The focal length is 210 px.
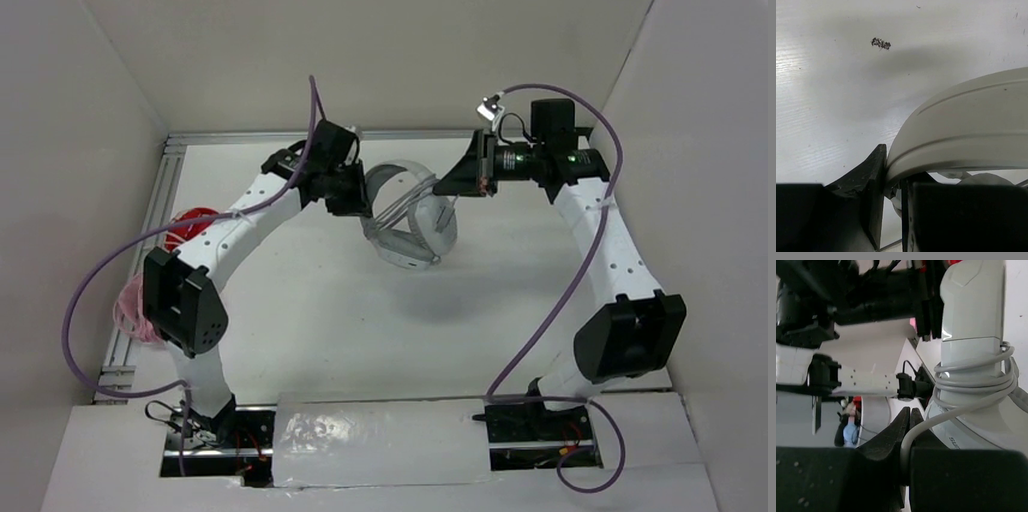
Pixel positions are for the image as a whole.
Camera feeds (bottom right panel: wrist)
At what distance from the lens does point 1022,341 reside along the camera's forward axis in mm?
408

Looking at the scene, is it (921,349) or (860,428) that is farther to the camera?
(860,428)

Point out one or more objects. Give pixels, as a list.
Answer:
- ear cup (998,422)
- thin grey cable (969,380)

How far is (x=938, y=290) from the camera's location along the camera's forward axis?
0.713ft

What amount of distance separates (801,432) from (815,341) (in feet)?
5.553

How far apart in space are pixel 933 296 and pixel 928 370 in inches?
21.18

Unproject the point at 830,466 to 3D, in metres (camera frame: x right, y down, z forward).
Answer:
(-0.011, 0.012, 0.033)

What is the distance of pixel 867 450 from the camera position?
0.072m

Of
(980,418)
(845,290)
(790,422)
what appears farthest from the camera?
(790,422)

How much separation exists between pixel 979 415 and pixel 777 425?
6.421 feet

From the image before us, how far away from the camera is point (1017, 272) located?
1.391 ft

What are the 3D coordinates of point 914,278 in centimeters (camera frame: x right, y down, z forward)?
(1.3, -10.9, 20.7)

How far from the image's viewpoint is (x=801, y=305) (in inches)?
9.83

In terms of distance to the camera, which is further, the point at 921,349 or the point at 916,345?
the point at 916,345

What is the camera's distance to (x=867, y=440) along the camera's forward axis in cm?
102.3

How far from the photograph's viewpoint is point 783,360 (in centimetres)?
36.6

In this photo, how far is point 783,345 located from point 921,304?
217 mm

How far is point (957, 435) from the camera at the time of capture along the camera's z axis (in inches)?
6.05
